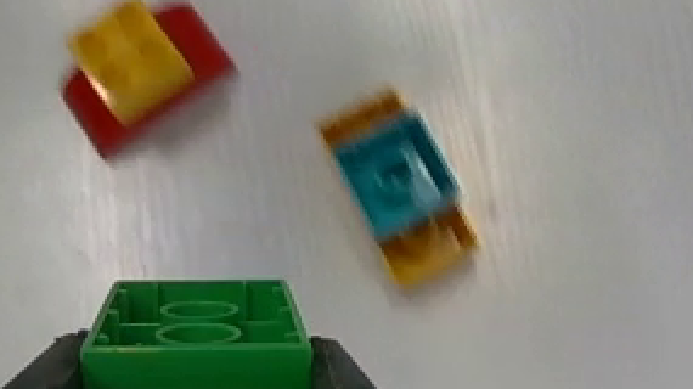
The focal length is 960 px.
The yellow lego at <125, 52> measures 3.0 cm across.
